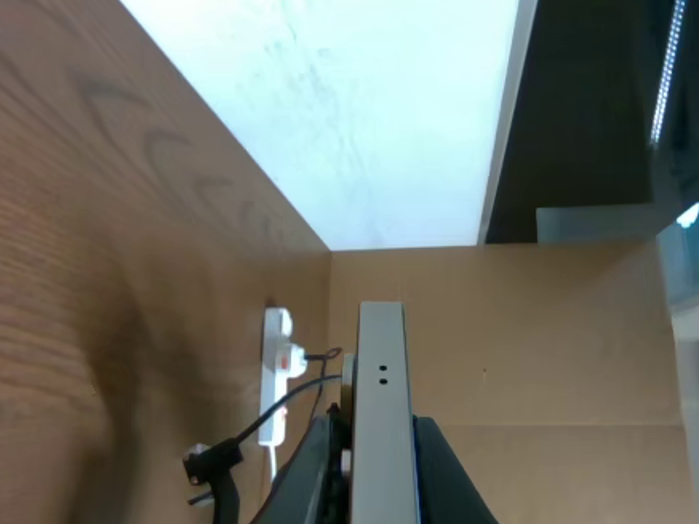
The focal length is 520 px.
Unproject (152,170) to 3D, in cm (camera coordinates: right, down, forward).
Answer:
(-19.3, -9.1, 52.8)

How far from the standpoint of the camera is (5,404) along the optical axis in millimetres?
349

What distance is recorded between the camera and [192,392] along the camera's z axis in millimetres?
596

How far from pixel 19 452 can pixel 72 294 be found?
11.5cm

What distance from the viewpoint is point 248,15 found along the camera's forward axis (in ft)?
1.623

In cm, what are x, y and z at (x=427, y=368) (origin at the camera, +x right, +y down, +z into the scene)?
(18.1, 24.3, 117.9)

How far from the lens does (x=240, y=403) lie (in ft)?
2.398

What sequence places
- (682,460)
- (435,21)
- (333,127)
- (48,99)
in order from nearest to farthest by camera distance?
(48,99), (435,21), (333,127), (682,460)

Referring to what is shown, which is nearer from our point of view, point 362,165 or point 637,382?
point 362,165

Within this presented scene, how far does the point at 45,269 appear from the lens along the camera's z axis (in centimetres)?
38.6

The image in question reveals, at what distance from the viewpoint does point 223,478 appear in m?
0.418

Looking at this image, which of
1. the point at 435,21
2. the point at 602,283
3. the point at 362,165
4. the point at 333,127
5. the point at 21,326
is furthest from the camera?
the point at 602,283

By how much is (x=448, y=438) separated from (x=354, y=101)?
0.785m

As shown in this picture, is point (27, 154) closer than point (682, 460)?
Yes

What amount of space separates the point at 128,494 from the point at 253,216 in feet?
1.397

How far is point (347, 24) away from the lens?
50.2cm

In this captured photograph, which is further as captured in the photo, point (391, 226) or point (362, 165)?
point (391, 226)

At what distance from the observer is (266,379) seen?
0.796 metres

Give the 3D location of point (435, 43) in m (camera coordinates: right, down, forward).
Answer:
(0.089, -0.224, 0.526)

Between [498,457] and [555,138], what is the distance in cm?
67.6

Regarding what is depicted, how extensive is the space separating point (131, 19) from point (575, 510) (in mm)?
1115

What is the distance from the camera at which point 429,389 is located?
3.817 ft

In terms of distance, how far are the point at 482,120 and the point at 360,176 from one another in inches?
9.95
